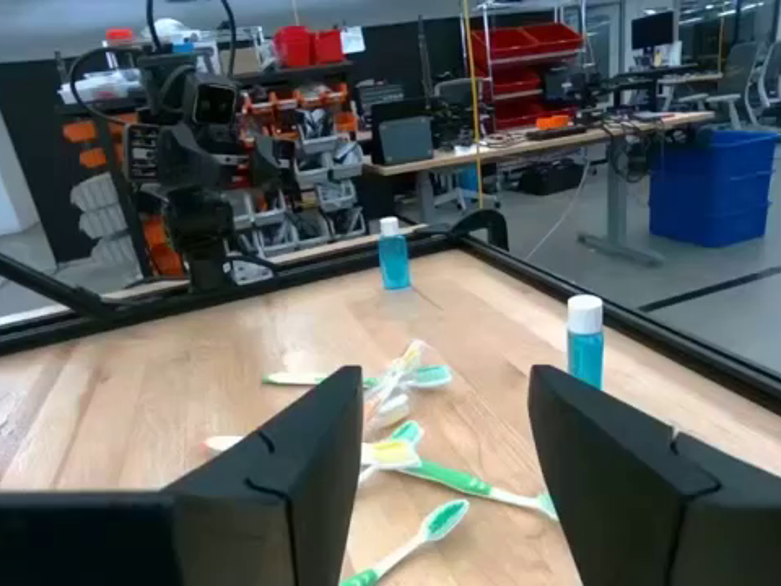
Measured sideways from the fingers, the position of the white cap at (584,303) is 12 centimeters right.
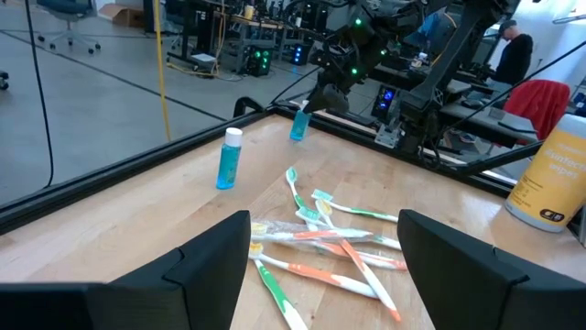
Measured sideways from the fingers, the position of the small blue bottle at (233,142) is 10 centimeters left.
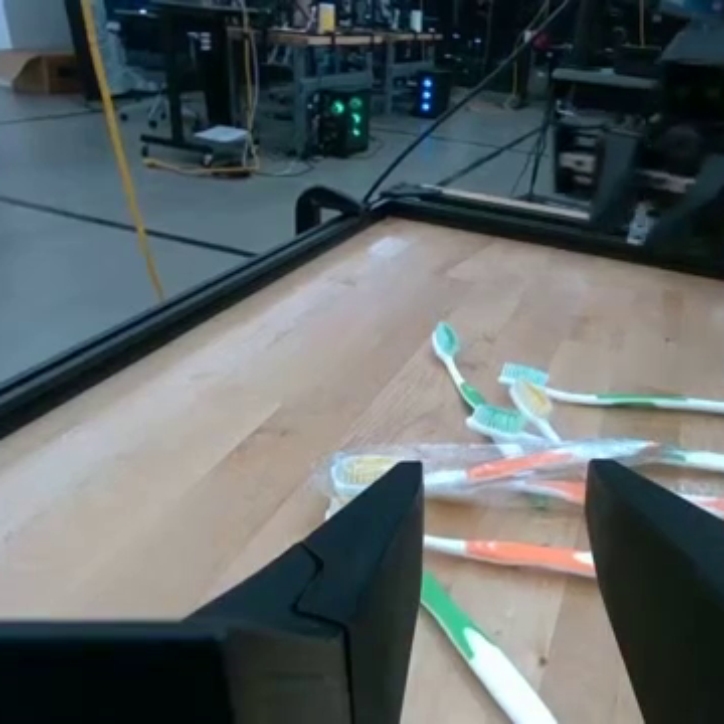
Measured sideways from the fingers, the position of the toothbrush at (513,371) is 4 centimeters right.
